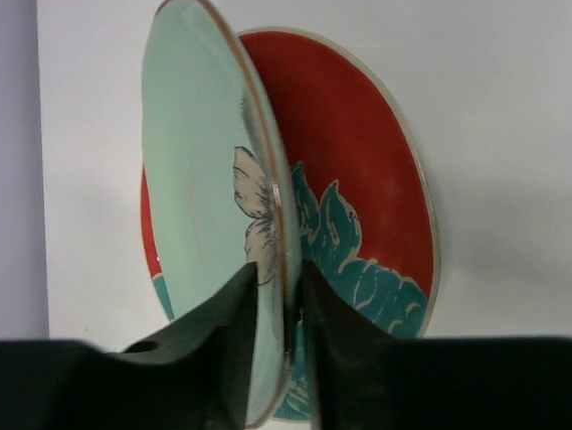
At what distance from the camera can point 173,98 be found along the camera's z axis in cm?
20.7

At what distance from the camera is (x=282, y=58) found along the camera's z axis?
0.169 meters

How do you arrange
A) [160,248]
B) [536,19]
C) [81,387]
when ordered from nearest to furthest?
1. [81,387]
2. [536,19]
3. [160,248]

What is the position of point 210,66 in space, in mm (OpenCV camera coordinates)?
(-33, -65, 175)

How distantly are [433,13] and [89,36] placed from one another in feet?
1.019

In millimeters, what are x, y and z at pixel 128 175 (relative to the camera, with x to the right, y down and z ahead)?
(-130, -32, 330)

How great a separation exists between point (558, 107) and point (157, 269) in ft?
0.775

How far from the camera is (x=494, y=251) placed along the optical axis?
0.152m

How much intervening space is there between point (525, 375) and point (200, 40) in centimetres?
18.0

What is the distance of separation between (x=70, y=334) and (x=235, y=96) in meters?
0.403

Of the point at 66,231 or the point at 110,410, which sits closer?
the point at 110,410

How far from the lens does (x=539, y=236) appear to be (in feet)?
0.464

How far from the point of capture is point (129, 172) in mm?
328

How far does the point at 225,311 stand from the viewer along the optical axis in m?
0.097

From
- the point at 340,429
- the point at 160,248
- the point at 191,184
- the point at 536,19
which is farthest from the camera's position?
the point at 160,248

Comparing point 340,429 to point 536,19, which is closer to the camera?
point 340,429

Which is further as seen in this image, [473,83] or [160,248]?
[160,248]

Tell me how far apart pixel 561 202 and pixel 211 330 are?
127mm

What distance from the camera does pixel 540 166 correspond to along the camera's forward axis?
0.455 feet

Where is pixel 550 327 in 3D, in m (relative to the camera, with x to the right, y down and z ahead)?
(0.097, 0.041, 0.142)

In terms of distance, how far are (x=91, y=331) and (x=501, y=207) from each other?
1.314ft

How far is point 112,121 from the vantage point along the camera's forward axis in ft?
1.110

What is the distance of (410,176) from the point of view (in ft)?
0.470
